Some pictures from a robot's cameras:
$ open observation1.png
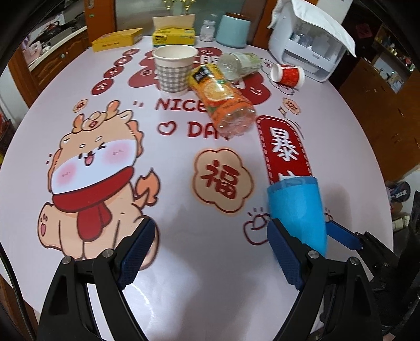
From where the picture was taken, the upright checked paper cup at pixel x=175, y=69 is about 20.6cm away.
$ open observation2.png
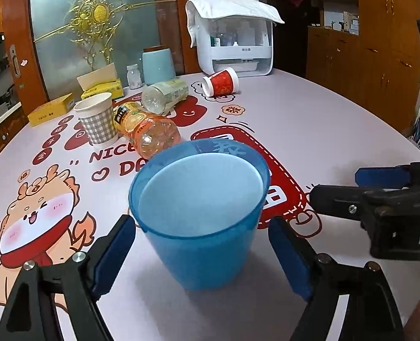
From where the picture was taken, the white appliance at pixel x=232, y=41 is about 53.8cm away.
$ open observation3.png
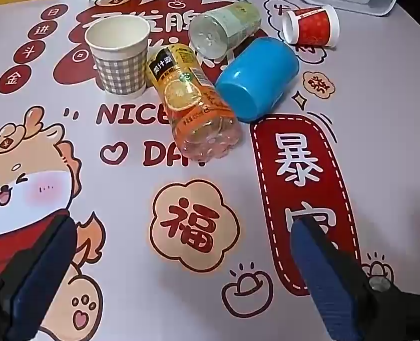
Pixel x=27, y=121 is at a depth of 32.5cm.
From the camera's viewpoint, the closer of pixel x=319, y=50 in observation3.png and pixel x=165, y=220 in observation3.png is pixel x=165, y=220 in observation3.png.
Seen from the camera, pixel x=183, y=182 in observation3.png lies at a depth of 30.2cm.
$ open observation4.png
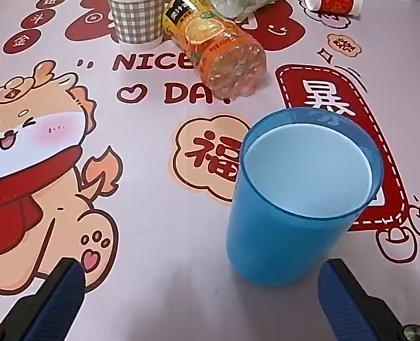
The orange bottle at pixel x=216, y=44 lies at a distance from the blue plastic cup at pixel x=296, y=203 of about 18.7cm.
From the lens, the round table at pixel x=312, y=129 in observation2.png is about 32.9cm away.
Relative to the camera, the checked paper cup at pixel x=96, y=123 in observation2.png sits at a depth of 27.3cm.
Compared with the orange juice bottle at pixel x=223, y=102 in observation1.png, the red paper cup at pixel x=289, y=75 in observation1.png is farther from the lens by 11.9cm.
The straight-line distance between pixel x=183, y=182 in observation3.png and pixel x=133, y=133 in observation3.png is 8.3cm.
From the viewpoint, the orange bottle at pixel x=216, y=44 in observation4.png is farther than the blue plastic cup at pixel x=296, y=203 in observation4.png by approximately 13.7cm.
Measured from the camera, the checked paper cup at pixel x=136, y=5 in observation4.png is 31.4cm away.
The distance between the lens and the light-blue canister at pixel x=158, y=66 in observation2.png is 55.9cm.
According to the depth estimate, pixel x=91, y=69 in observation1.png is 28.9cm from the camera.
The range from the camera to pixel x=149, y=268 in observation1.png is 15.1cm.
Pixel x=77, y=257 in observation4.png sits 21.4cm from the camera.
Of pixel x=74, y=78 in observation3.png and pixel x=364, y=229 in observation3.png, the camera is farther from pixel x=74, y=78 in observation3.png.
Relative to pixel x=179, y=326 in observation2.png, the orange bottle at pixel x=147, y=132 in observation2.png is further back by 11.6cm.
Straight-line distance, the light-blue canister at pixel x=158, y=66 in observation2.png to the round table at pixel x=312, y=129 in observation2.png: 50.5cm.
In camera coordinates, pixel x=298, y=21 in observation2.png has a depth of 155.6cm.
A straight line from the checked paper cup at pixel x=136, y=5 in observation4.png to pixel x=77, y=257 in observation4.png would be 25.2cm long.
